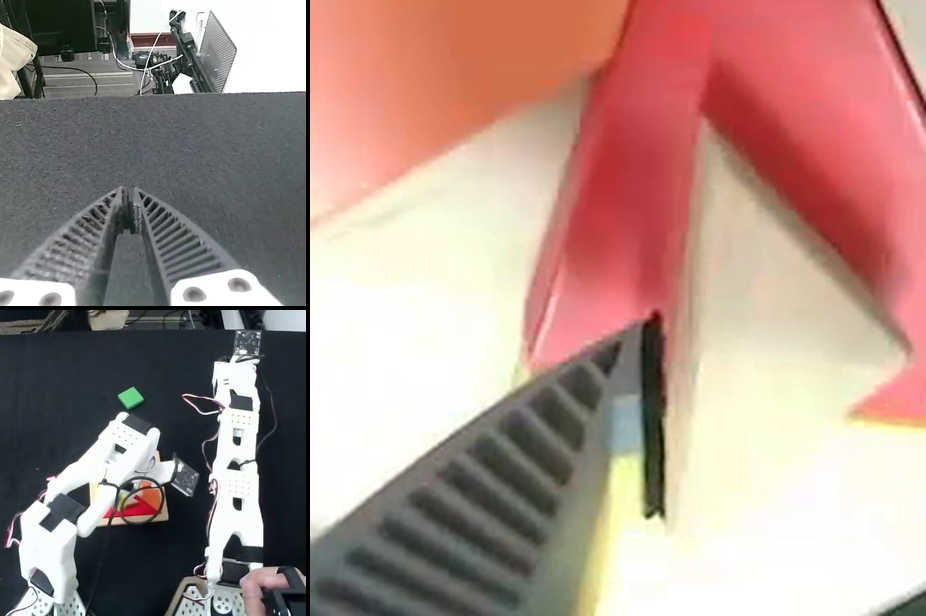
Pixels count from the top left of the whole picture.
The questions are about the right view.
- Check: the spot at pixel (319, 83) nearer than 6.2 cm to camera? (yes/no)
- no
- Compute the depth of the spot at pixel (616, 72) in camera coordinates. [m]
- about 0.124 m
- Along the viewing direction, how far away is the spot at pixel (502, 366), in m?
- about 0.146 m
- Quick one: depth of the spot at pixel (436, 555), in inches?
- about 3.9 in
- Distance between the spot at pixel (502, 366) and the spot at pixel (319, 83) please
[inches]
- about 1.6 in
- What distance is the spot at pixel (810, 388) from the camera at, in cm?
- about 14.4 cm
